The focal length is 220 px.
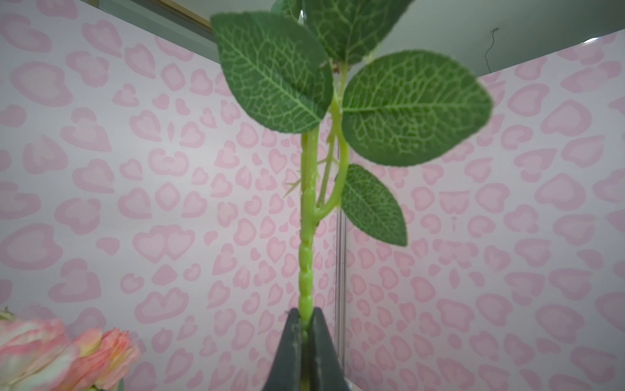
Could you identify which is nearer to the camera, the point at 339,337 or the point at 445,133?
the point at 445,133

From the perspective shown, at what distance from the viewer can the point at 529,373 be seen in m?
0.497

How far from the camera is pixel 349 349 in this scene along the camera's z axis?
84.5 cm

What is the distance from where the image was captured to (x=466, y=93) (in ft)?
0.188

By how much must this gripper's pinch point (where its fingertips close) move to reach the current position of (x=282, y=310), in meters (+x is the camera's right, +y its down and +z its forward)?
(-0.074, 0.294, 0.605)

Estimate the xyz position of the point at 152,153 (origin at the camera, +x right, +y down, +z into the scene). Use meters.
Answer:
(-0.340, -0.086, 0.485)

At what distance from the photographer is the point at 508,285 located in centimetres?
52.8

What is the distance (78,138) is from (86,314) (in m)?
0.306

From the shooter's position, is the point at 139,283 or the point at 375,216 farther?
the point at 139,283

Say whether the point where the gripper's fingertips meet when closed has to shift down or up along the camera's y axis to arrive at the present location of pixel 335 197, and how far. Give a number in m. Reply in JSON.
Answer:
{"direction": "up", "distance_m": 0.049}

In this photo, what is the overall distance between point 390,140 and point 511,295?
694 millimetres

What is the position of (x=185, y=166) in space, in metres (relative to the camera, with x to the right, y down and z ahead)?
(-0.292, -0.064, 0.529)

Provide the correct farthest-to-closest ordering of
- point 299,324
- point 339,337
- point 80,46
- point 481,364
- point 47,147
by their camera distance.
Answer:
point 339,337, point 481,364, point 80,46, point 47,147, point 299,324

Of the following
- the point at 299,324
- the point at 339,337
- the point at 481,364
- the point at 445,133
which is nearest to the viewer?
the point at 445,133

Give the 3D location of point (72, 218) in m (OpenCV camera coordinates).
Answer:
(-0.427, 0.040, 0.399)

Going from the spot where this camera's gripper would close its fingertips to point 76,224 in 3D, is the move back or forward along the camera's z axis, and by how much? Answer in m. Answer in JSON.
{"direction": "forward", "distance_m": 0.308}

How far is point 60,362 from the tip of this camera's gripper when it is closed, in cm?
15.1

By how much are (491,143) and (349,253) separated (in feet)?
1.793

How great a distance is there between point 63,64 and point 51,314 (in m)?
0.416

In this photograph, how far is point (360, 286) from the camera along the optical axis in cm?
82.0

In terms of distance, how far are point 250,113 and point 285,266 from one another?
2.240 feet

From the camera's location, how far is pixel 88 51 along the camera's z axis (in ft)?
1.371

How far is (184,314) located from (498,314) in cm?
76.2

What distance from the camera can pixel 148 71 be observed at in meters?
0.482

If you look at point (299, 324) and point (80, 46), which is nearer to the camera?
point (299, 324)

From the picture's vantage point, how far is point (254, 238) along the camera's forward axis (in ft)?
2.103

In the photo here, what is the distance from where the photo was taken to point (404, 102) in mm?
65
